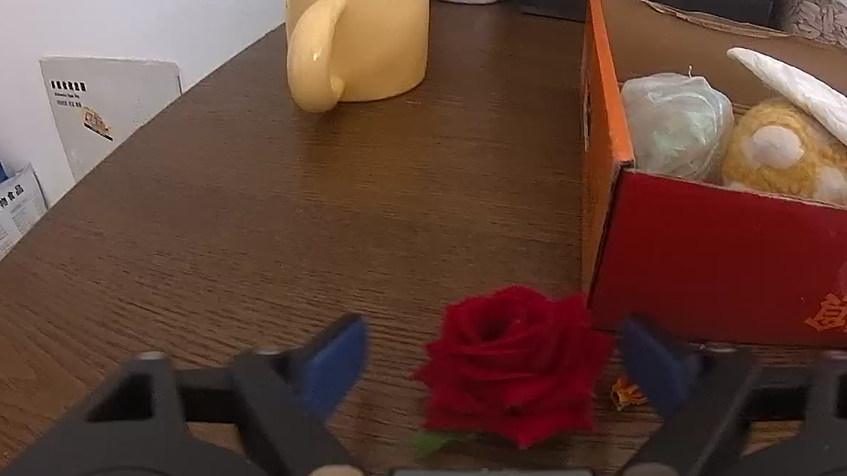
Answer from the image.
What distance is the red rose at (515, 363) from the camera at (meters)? 0.140 m
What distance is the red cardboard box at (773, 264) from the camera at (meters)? 0.160 m
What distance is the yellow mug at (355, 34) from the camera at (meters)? 0.299 m
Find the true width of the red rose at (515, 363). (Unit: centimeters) 5.1 cm
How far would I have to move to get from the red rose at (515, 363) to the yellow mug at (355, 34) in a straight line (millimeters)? 227 mm
